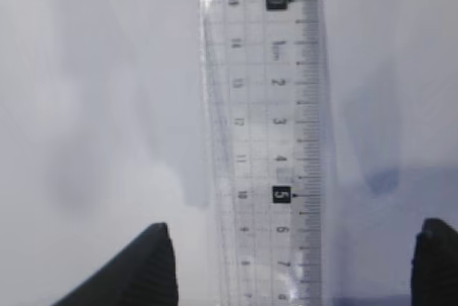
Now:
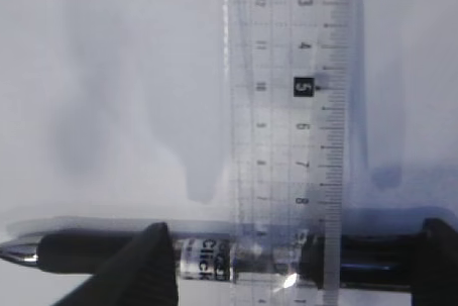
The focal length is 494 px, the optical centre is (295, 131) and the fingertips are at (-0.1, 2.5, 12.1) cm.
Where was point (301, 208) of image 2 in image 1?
[284, 303]
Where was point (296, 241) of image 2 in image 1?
out of view
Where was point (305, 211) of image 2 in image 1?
out of view
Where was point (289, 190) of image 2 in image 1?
[272, 287]
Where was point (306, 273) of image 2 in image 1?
out of view
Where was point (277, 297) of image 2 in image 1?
out of view
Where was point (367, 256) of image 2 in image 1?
out of view
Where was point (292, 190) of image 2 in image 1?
[275, 287]
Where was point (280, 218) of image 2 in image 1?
out of view
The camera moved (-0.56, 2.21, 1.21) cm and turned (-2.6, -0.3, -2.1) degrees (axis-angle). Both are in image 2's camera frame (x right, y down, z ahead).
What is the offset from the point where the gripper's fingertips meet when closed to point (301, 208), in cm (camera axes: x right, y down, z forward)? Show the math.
In image 1: (284, 303)
Lens distortion: small
With the camera's turn undone = (284, 303) rotated by (2.6, 0.3, 2.1) degrees = (281, 278)
Shift in y = 278 - 208 = 70 px
Pixels from centre = 278 - 131 = 147 px
Depth = (focal length * move down - pixels from centre * move ahead) / shift = (494 * 2.21 - 147 * 1.21) / 70 = (1091.74 - 177.87) / 70 = 913.87 / 70 = 13.1 cm
Right of the camera = (x - centre x) * depth / focal length = (301 - 295) * 13.1 / 494 = 0.2 cm
Down from the camera = (y - centre y) * depth / focal length = (208 - 131) * 13.1 / 494 = 2.0 cm
Offset = (right, down, depth) - fingertips = (0.2, 2.0, 13.1) - (-0.1, 2.5, 12.1) = (0.3, -0.5, 1.0) cm
Between the fingers? maybe
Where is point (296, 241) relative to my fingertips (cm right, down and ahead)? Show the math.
In image 1: out of view, so can't triangulate
Depth: about 13.6 cm
Right of the camera = (x - centre x) * depth / focal length = (296 - 295) * 13.6 / 494 = 0.0 cm
Down from the camera = (y - centre y) * depth / focal length = (241 - 131) * 13.6 / 494 = 3.0 cm
Offset = (right, down, depth) - fingertips = (0.0, 3.0, 13.6) - (-0.1, 2.5, 12.1) = (0.1, 0.5, 1.5) cm
Between the fingers? maybe
